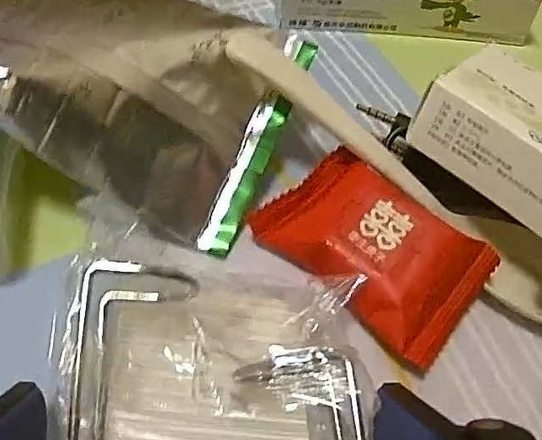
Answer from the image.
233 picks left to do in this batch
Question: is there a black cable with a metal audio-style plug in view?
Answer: Yes, there is

Question: The silver foil pouch located at x=56, y=82 — depth?
Answer: 168 mm

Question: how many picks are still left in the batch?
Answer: There are 233 picks left.

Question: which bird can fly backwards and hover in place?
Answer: A hummingbird can do both.

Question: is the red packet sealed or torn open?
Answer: Looks sealed

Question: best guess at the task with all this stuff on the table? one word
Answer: Sorting

Question: So how far away from us is the white shoehorn-like stick located at x=319, y=106 in this picture?
Answer: 197 mm

